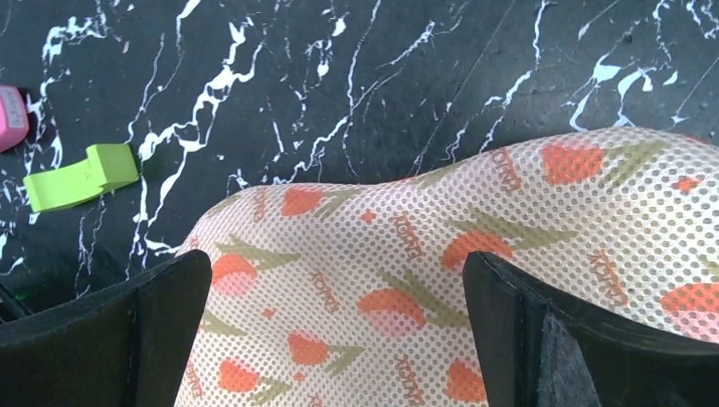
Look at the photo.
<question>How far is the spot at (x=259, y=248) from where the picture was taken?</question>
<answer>20.4 centimetres</answer>
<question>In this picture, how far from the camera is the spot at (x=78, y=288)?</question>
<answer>32.2 centimetres</answer>
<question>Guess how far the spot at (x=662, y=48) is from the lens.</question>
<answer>17.3 centimetres</answer>
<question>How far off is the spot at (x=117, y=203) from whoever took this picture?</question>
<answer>29.5 centimetres</answer>
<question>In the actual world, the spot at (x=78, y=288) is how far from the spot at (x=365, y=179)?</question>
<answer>24.5 centimetres</answer>
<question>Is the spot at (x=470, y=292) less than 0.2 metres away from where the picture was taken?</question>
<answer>Yes</answer>
